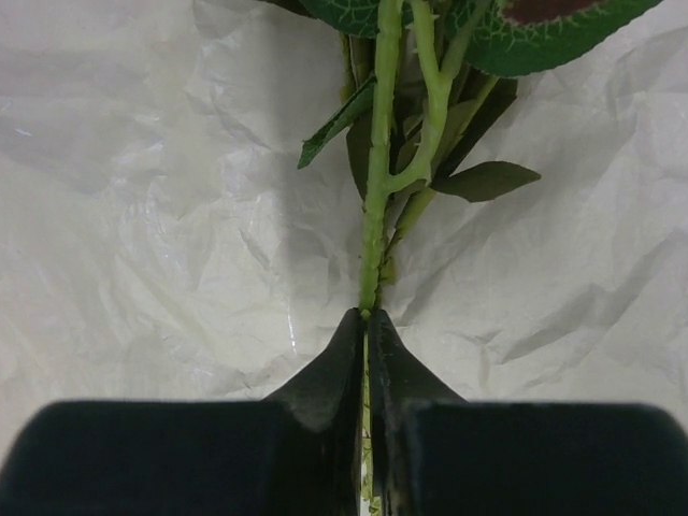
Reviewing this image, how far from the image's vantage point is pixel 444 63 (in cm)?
9.5

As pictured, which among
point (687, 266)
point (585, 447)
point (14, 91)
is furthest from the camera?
point (14, 91)

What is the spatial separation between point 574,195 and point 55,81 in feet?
0.493

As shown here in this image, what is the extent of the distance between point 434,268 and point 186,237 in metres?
0.081

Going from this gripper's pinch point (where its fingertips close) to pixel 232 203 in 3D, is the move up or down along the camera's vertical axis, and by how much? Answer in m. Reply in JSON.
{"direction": "up", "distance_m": 0.037}

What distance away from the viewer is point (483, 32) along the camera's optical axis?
3.52 inches

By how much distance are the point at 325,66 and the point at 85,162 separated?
0.084 metres

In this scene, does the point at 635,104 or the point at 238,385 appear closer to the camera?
the point at 635,104

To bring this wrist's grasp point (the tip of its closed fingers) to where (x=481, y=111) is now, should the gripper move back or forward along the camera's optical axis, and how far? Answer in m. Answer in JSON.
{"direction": "back", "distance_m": 0.036}

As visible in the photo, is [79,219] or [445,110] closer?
[445,110]

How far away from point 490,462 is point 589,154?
108 mm

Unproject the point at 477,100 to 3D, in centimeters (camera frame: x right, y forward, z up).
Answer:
(3.2, 10.9, 3.7)

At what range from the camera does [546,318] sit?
0.461ft

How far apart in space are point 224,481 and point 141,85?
13.1 cm

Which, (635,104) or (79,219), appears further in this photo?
(79,219)

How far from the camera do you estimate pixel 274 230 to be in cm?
14.6

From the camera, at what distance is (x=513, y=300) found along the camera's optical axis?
0.140m

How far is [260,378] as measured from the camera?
7.22 inches

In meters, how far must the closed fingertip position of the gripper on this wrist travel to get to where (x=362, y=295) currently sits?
0.013

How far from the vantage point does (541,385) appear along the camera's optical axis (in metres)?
0.153

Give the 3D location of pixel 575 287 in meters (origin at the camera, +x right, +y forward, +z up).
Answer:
(0.069, 0.133, -0.009)

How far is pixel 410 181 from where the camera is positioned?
115mm

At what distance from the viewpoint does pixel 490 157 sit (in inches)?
4.77

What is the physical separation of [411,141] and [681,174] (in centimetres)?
6.9

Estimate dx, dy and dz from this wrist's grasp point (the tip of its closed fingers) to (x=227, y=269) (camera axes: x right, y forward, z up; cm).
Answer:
(-4.6, 0.9, 1.6)

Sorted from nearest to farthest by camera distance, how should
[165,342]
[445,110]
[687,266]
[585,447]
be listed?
[585,447], [445,110], [687,266], [165,342]

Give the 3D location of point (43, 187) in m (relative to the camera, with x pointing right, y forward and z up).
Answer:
(-0.098, 0.157, 0.023)
